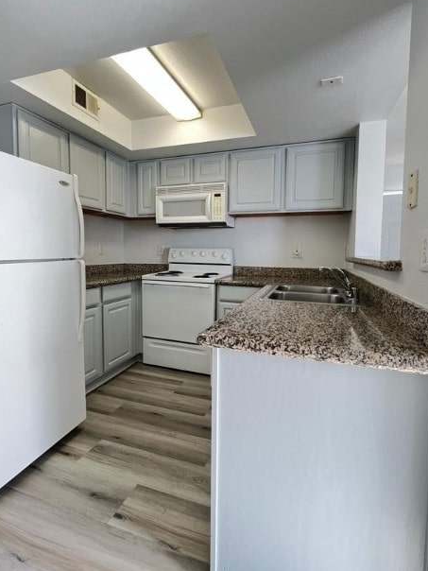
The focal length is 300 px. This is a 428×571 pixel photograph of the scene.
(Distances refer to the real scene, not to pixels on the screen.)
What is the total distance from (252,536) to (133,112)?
309cm

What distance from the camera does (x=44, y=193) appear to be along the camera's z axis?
1.54m

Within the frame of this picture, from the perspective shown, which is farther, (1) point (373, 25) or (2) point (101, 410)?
(2) point (101, 410)

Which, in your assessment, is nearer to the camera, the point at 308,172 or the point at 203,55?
the point at 203,55

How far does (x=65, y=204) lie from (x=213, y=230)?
5.88 feet

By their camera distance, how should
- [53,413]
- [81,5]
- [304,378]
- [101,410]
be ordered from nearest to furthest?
[304,378] < [81,5] < [53,413] < [101,410]

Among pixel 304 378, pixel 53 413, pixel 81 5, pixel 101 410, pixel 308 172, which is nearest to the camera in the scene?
pixel 304 378

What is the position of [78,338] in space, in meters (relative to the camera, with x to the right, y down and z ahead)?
(-0.86, 0.33, 1.88)

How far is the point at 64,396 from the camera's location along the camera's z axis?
178 cm

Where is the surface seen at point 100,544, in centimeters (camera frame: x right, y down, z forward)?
(-46, 103, 123)

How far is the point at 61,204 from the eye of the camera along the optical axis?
167 cm

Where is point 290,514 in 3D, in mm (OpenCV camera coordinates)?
(228, 684, 931)

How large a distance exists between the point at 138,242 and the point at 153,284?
90cm

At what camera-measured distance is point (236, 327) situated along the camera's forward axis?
1.00 metres

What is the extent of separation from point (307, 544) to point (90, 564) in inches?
32.5

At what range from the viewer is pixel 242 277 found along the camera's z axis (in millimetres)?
3115

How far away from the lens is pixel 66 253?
174 centimetres

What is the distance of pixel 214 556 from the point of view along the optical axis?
1.03 m

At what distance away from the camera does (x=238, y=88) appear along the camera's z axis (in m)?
1.75

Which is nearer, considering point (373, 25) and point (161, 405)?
point (373, 25)

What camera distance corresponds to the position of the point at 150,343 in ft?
9.71

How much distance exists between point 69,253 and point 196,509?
149 cm

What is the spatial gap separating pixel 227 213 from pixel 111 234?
1.42 m
